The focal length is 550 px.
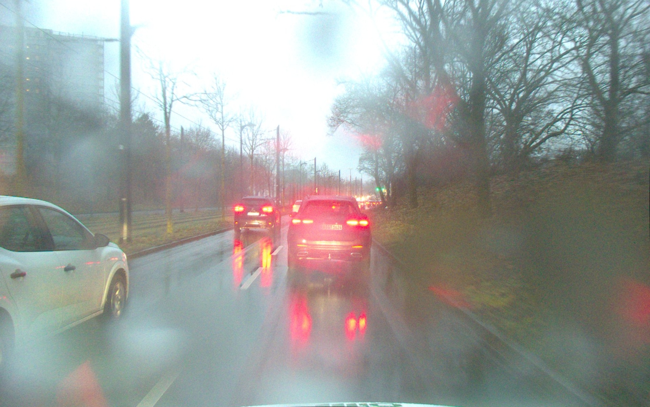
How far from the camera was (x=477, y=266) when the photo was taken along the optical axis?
10.3 meters

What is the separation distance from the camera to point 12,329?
4261 mm

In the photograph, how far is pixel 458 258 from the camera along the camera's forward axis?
11445mm

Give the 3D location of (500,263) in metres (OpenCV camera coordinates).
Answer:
(3.13, 1.10, 10.03)

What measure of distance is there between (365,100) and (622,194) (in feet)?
63.6

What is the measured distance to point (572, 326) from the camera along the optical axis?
5.73m

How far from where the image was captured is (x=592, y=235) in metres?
8.82

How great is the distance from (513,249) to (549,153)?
31.4 ft

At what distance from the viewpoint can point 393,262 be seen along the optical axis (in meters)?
11.1

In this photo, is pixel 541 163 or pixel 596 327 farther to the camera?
pixel 541 163

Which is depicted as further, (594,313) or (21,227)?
(594,313)

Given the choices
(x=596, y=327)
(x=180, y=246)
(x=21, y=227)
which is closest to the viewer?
(x=21, y=227)

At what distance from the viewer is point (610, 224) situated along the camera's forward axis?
880 centimetres

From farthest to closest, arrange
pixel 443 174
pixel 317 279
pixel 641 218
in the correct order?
pixel 443 174
pixel 317 279
pixel 641 218

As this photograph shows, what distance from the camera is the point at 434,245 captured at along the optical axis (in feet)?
46.8

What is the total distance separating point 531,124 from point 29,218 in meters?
19.3

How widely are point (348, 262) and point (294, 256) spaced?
1.12 metres

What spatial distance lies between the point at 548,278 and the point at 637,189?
11.1ft

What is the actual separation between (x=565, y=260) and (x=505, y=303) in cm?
197

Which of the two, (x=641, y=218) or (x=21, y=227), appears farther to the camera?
(x=641, y=218)

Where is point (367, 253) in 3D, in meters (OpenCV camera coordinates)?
(0.76, 1.05, 11.19)

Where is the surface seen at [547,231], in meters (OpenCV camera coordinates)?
(4.19, 0.58, 10.56)

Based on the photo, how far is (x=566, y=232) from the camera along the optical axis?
9742 millimetres
